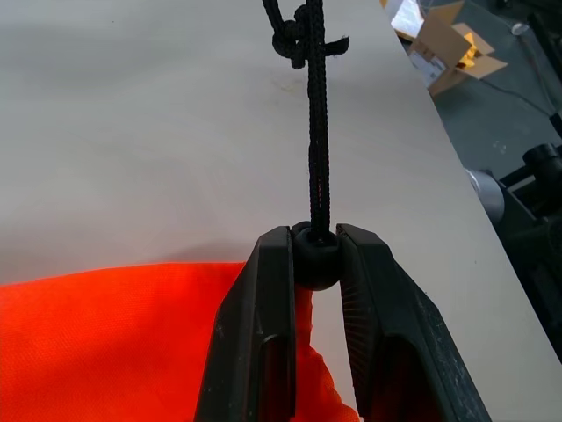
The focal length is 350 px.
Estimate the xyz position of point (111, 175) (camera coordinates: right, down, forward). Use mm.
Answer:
(-66, -15, 136)

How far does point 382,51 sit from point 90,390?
0.25 m

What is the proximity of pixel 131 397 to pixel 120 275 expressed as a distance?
38 millimetres

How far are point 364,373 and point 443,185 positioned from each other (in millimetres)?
148

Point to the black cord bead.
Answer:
[313, 257]

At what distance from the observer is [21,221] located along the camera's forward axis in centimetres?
11.8

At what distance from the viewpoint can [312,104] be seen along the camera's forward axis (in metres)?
0.09

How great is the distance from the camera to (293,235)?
0.312 ft

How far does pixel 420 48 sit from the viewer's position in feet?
3.79

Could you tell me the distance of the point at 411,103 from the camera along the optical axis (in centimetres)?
21.7

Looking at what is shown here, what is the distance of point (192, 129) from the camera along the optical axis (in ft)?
0.52

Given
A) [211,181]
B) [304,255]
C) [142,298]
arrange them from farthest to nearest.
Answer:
[211,181]
[142,298]
[304,255]

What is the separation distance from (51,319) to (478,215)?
0.641 feet

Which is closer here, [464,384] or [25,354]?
[464,384]

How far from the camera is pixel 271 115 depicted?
0.575ft

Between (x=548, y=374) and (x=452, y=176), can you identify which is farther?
(x=452, y=176)

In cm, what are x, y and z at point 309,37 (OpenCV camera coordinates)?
(0.7, -4.2, 8.3)

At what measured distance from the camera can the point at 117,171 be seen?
0.451 feet
